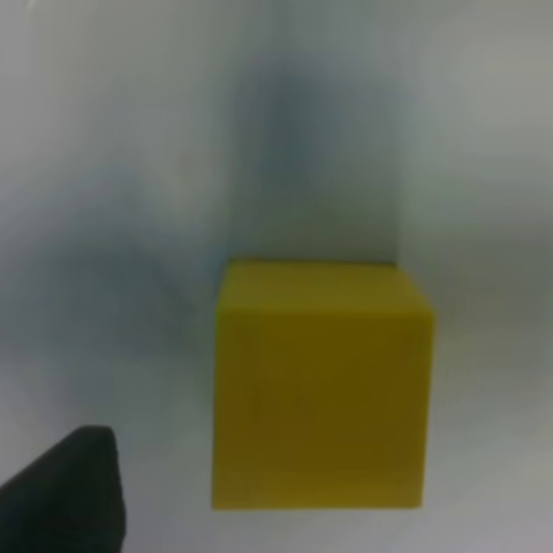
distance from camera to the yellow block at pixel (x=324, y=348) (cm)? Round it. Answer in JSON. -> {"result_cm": 13}
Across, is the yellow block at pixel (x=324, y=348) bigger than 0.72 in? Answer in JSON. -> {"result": true}
